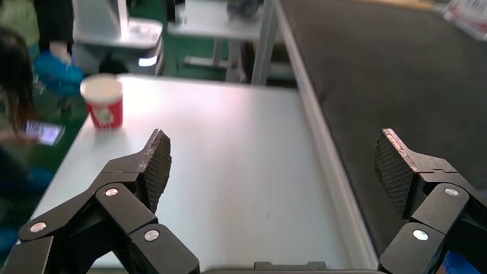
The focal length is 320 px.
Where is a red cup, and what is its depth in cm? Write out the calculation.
Location: (104, 103)
Edge pixels: (100, 74), (102, 128)
Size in the image = sqrt((102 - 100)^2 + (128 - 74)^2) = 54 px
Actual size ≈ 11.6 cm
Distance from the camera = focal length * actual size / size in the image = 320 * 11.6 / 54 = 68.7 cm
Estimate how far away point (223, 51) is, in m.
2.449
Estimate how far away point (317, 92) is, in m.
0.524
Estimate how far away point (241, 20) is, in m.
1.417
